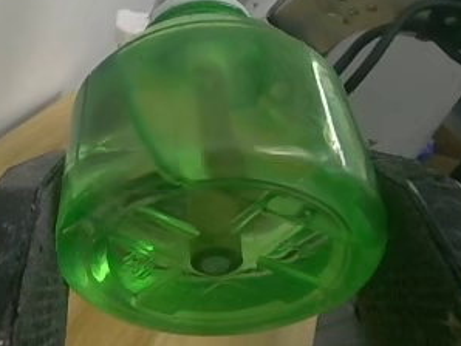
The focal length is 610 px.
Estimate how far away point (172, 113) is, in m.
0.080
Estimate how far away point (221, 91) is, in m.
0.081
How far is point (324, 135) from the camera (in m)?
0.078
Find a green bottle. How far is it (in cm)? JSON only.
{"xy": [221, 212], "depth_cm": 7.7}
